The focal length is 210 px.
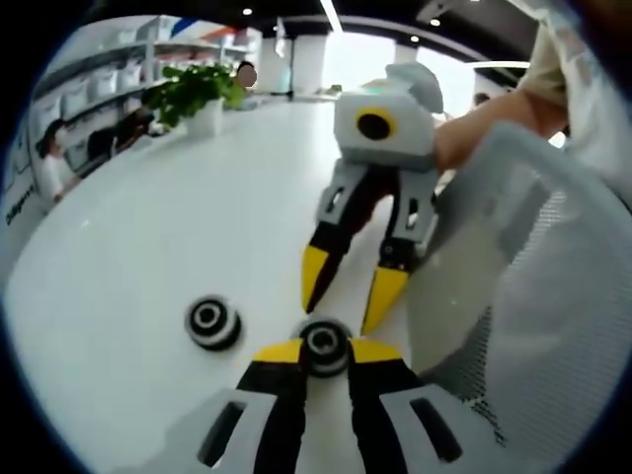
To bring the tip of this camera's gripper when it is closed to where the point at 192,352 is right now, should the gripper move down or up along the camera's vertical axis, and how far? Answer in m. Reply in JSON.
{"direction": "down", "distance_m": 0.026}

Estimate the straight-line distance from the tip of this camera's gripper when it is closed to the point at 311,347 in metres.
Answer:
0.013

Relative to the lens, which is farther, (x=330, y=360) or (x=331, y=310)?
(x=331, y=310)

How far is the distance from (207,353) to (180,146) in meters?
0.676

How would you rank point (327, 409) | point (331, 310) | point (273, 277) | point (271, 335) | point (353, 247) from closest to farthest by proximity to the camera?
point (327, 409), point (271, 335), point (331, 310), point (273, 277), point (353, 247)

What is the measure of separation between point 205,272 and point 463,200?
0.264m

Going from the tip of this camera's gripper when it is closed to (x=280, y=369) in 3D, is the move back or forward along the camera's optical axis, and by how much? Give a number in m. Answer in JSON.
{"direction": "back", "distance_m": 0.043}

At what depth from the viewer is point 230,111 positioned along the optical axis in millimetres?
1142

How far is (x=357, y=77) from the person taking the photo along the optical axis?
3507mm

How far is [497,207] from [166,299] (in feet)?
1.036

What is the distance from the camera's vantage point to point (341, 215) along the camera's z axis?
0.522 feet

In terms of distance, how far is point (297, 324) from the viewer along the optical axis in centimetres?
15.3

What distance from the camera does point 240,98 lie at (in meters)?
0.581

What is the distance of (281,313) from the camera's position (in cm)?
15.9

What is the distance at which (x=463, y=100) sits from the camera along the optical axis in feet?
9.258

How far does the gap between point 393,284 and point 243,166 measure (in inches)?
14.19

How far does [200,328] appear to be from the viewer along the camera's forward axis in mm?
120

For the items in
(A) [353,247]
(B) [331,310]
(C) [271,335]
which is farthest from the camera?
(A) [353,247]

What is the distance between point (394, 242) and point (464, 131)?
0.176m

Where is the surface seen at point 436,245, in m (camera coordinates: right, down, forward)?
(0.125, 0.003, 0.206)

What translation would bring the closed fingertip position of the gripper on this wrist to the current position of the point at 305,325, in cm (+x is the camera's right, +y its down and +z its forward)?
(-1.5, -0.3, 1.7)

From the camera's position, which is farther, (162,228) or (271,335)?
(162,228)

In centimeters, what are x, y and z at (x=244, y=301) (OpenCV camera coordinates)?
(-6.6, 5.0, 16.3)

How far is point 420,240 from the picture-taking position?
130 mm

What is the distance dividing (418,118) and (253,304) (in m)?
0.185

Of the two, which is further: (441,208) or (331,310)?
(441,208)

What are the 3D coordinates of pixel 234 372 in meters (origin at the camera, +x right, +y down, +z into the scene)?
(-0.062, 0.092, 0.117)
